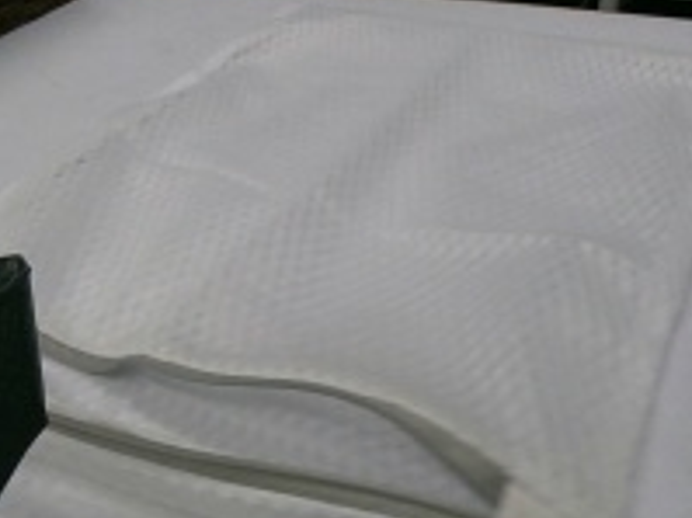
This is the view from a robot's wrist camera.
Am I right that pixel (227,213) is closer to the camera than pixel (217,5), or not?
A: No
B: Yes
B

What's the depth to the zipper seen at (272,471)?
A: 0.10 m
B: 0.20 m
B

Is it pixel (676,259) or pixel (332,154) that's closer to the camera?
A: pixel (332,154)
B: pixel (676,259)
B

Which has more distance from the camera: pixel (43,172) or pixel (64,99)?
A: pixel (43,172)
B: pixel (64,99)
B

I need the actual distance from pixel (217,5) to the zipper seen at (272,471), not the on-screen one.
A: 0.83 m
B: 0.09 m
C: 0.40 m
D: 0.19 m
C

